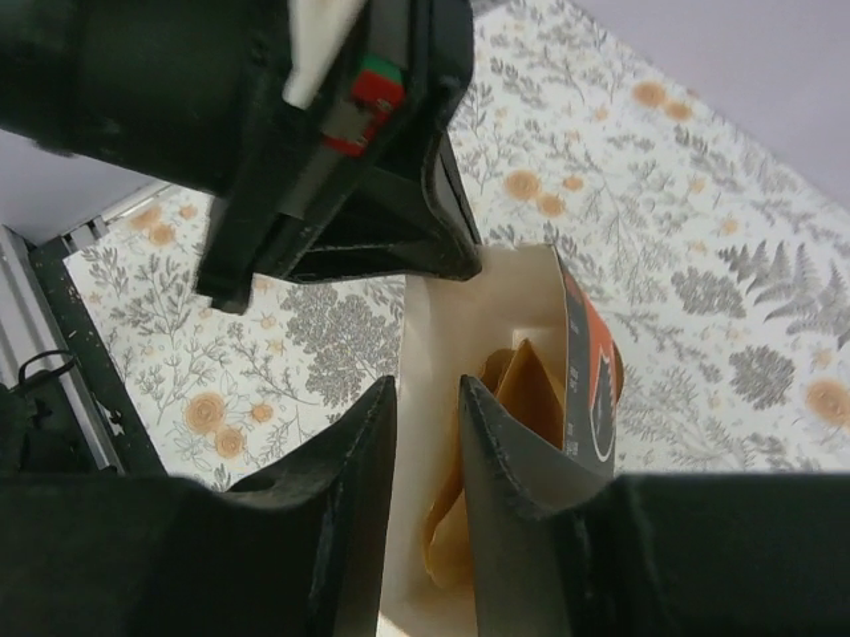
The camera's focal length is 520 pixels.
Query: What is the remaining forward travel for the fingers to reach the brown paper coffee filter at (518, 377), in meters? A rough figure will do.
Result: 0.06 meters forward.
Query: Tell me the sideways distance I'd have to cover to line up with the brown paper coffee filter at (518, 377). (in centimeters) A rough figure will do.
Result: Best guess: 4 centimeters right.
